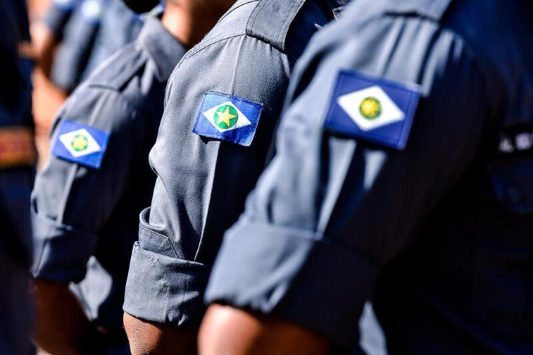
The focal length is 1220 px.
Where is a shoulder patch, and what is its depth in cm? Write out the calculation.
Pixel: (372, 108)
Opposite edges: (331, 100), (413, 117)
Apparent size = √((413 - 331)² + (117 - 100)²) = 84 px
True size ≈ 7.7 cm
Distance = focal length × true size / apparent size = 1220 × 7.7 / 84 = 111.8 cm
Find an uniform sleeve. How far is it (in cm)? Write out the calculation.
Pixel: (352, 177)
Opposite edges: (267, 313), (446, 30)
Apparent size = √((446 - 267)² + (313 - 30)²) = 335 px
True size ≈ 30.5 cm
Distance = focal length × true size / apparent size = 1220 × 30.5 / 335 = 111.1 cm
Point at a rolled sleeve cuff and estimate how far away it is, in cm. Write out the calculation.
Pixel: (293, 278)
Opposite edges: (218, 256), (365, 300)
Apparent size = √((365 - 218)² + (300 - 256)²) = 153 px
True size ≈ 14.0 cm
Distance = focal length × true size / apparent size = 1220 × 14.0 / 153 = 111.6 cm
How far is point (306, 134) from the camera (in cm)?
112.3
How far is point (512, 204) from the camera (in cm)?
112.8
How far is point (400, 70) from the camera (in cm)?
111.8
